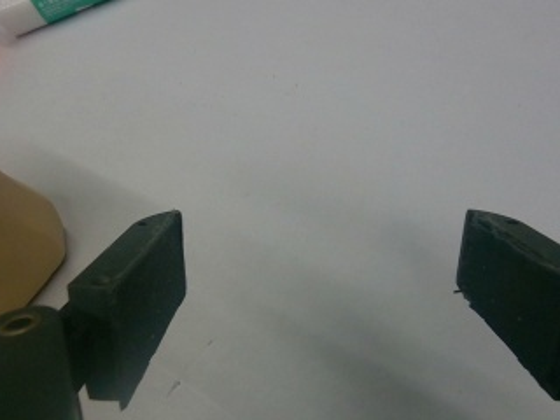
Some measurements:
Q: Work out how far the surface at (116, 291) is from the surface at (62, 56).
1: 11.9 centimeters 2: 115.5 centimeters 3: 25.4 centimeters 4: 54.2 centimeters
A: 3: 25.4 centimeters
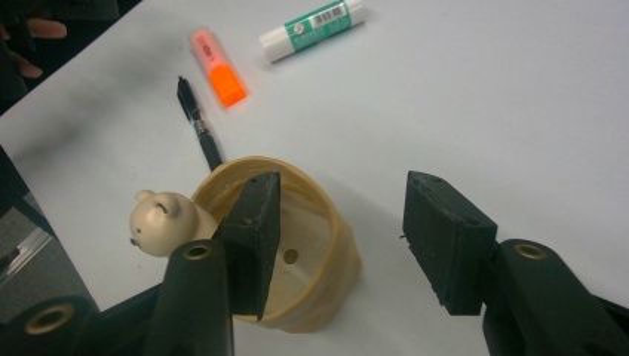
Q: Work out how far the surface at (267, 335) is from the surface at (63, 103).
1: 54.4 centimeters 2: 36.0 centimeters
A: 2: 36.0 centimeters
